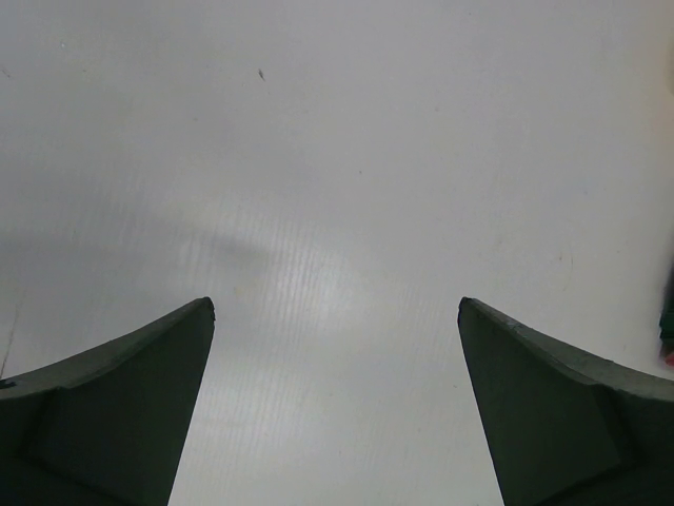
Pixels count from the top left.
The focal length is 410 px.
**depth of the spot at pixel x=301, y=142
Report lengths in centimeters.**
I'd estimate 26.2 centimeters.

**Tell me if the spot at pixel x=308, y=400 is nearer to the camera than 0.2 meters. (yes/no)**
no

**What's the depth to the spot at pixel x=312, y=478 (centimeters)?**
28.0 centimeters.

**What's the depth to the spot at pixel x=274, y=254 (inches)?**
Depth: 10.2 inches.

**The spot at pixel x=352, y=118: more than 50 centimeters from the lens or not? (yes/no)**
no

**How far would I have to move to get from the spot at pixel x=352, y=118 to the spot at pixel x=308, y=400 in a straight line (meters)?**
approx 0.190 meters

